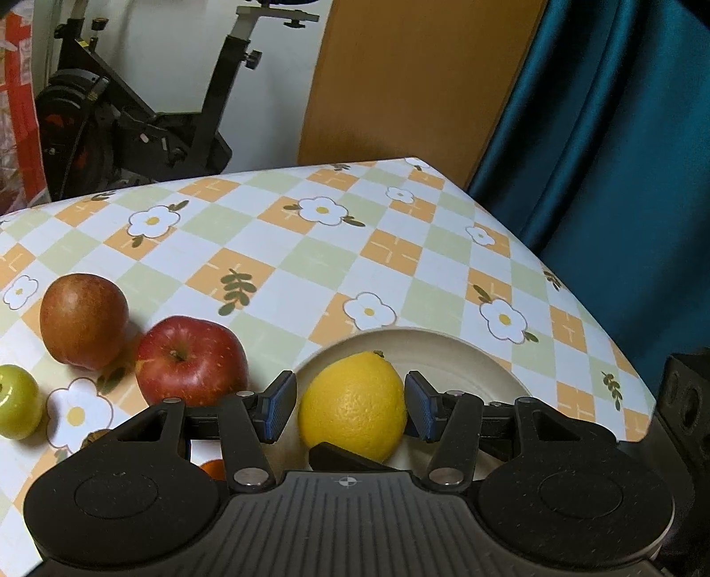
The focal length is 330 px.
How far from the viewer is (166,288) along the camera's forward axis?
0.23 meters

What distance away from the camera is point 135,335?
196 millimetres

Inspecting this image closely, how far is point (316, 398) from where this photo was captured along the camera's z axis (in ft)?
0.50

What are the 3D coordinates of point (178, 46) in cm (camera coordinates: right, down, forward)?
(-56.2, -83.6, 74.5)

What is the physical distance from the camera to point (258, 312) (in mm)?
236

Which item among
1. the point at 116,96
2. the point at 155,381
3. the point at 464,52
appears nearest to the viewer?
the point at 155,381

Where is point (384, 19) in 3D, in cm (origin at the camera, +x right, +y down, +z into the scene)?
(5.2, -40.3, 34.9)

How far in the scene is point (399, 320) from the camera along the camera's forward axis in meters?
0.26

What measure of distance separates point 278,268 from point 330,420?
16.0 centimetres

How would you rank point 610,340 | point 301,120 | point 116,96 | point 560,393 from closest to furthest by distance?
point 560,393 < point 610,340 < point 116,96 < point 301,120

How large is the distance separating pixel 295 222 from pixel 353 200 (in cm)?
8.7

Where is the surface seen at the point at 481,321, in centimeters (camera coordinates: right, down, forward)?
(11.9, 1.9, 28.4)

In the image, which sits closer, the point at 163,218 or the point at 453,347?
the point at 453,347

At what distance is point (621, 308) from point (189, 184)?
1.848 feet

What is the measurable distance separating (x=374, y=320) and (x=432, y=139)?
1.282 ft

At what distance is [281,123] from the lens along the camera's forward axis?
100.0 cm

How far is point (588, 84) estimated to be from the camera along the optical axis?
331 mm

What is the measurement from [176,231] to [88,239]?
95 mm

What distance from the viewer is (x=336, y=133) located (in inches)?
19.40

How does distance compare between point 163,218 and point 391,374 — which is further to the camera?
point 163,218

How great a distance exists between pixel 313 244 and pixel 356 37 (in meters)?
0.34

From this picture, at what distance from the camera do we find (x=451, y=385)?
8.58 inches

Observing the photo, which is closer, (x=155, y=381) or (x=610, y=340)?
(x=155, y=381)
